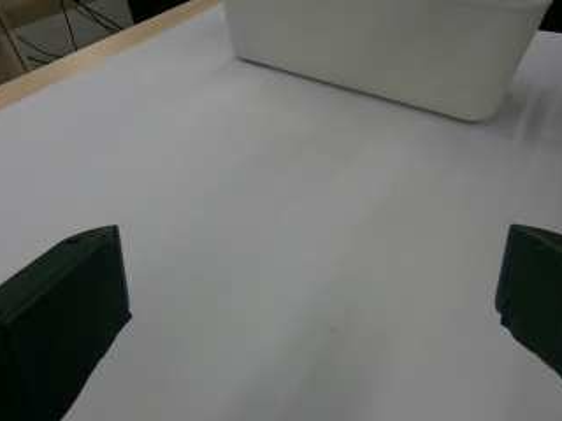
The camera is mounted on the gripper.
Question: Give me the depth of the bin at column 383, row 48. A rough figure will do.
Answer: 31 centimetres.

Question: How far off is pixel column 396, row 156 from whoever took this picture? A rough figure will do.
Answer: 29 centimetres.

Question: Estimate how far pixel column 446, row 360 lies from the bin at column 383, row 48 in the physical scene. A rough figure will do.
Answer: 24 centimetres.

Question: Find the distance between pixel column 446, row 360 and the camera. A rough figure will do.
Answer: 18 centimetres.

